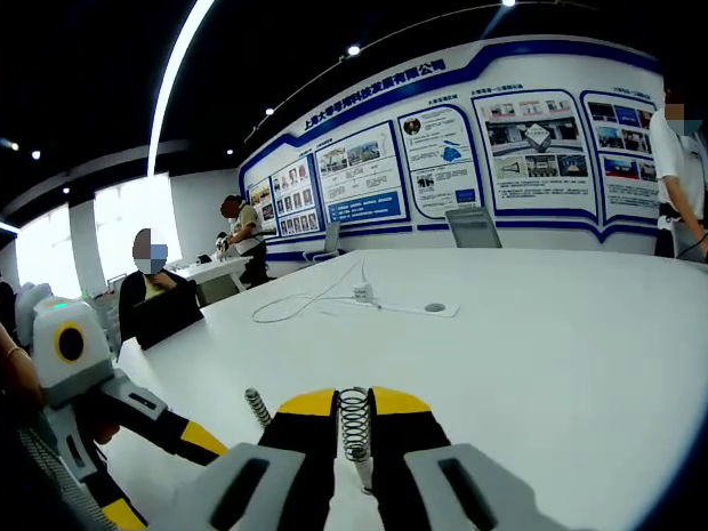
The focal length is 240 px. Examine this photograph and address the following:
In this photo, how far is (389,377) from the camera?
27.2 cm

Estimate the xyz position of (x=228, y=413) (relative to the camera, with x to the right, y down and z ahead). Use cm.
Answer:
(-15.6, 18.2, 22.6)

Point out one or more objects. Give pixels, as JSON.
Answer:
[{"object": "spring", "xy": [353, 419]}]

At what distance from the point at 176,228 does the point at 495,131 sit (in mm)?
4939

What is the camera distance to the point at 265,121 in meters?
3.241

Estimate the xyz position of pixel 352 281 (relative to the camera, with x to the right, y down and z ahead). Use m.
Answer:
(-0.005, 0.049, 0.738)

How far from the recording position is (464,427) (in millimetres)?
169

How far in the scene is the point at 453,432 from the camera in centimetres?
16.7

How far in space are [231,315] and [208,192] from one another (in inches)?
178.93

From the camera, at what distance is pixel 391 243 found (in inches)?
101.38

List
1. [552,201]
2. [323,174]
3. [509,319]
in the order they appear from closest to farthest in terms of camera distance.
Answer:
[509,319], [552,201], [323,174]

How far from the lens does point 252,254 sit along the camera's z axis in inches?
104.03

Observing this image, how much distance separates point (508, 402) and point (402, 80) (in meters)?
2.634

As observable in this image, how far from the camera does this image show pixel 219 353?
0.387 metres

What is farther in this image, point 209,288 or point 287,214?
point 287,214

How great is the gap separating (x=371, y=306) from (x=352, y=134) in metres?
2.503

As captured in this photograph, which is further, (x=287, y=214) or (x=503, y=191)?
(x=287, y=214)

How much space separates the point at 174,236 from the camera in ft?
11.606
